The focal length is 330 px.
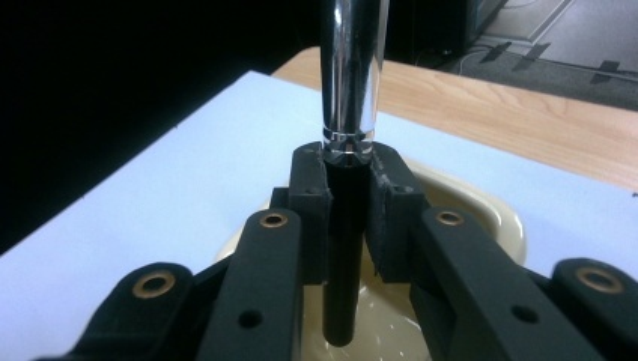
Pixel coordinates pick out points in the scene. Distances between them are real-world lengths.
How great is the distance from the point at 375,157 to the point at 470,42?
5.157 ft

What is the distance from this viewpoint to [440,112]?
319mm

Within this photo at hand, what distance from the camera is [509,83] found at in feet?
4.024

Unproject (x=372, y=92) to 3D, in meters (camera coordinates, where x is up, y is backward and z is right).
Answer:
(0.023, -0.086, 0.014)

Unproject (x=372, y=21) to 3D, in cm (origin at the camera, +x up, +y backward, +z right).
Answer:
(3.7, -7.6, 1.3)

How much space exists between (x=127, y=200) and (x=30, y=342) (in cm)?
13.3

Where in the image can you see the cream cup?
[482,209]

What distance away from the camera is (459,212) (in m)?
0.078

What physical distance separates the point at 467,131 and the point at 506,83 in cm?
114.7

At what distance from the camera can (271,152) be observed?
0.316 m

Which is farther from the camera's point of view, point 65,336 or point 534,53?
point 534,53

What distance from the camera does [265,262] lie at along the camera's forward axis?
62mm

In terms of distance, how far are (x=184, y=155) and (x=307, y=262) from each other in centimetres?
30.7

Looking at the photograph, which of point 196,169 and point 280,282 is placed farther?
point 196,169

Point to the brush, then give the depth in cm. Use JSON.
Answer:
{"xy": [351, 68], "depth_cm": 8.1}

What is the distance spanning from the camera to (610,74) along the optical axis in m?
1.121

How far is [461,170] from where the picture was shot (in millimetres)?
244

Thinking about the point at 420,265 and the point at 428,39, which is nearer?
the point at 420,265

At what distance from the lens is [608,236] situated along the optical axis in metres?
0.185
